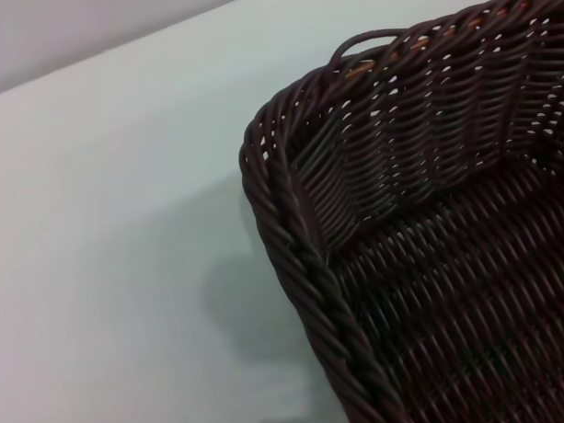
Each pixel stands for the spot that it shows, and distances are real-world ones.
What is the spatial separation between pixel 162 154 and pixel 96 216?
0.06 metres

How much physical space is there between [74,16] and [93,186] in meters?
0.12

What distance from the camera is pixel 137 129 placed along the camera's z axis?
0.41 m

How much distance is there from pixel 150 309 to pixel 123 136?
132 millimetres

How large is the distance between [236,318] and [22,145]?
0.686 ft

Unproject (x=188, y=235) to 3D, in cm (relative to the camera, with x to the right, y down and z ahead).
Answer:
(-6.3, 1.6, 37.7)

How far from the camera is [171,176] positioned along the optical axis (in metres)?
0.40

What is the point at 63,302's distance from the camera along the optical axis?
0.36m

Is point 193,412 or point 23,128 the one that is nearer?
point 193,412

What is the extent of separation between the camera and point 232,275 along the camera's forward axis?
0.36 metres

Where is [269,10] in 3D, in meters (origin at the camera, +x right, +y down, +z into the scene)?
(-0.010, -0.157, 0.442)

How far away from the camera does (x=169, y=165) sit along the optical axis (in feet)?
1.30

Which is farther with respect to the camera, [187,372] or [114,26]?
[114,26]

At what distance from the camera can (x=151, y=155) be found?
0.40 meters

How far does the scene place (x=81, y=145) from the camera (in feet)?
1.35

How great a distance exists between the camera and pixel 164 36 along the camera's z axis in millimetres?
442

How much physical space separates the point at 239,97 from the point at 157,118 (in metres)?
0.06

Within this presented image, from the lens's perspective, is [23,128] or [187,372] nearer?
[187,372]

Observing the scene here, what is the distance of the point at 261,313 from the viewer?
35.2 centimetres

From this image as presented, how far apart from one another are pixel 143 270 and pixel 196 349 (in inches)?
2.56

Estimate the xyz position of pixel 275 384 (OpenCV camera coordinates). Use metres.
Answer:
(-0.004, 0.103, 0.333)
